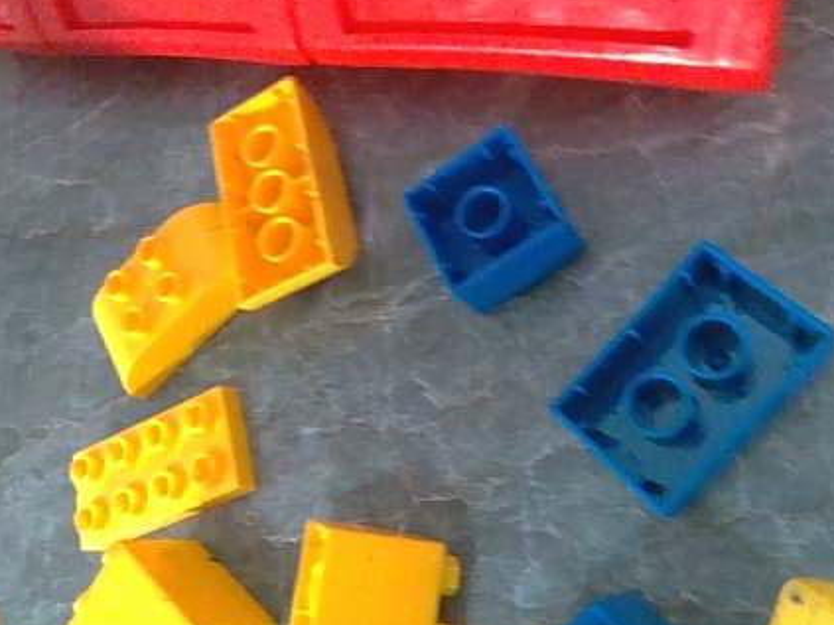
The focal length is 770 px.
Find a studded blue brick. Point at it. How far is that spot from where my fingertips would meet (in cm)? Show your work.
Where the fingertips would meet: at (383, 616), depth ≈ 9.3 cm
Studded blue brick: at (720, 347), depth ≈ 16.0 cm
Ahead = object depth − fingertip depth = 16.0 − 9.3 = 6.7 cm
Right of the fingertips ≈ 7.1 cm
Down from the fingertips ≈ -3.1 cm
Distance = √(ahead² + right² + down²) = √(6.7² + 7.1² + (-3.1)²) = 10.2 cm
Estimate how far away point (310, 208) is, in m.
0.220
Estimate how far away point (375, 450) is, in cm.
21.0
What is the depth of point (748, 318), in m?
0.162
